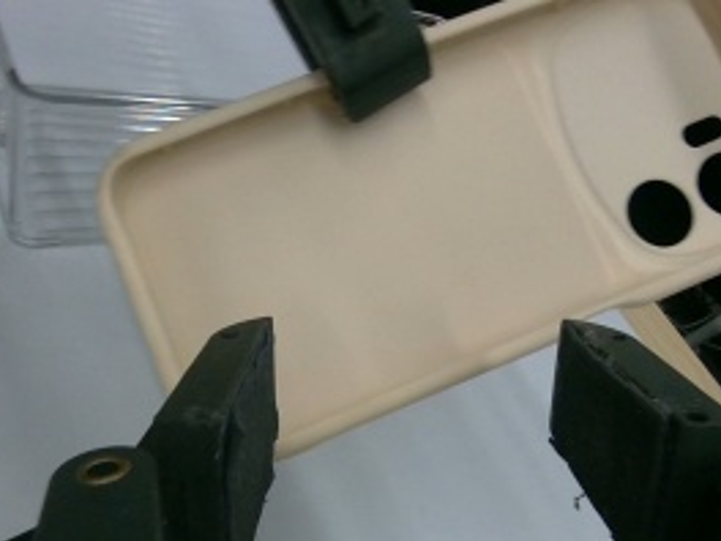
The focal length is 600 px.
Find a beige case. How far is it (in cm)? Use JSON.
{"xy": [427, 228], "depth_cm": 14.3}
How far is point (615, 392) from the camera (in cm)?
8.0
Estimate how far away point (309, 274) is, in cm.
13.9
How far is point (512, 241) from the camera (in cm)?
14.4
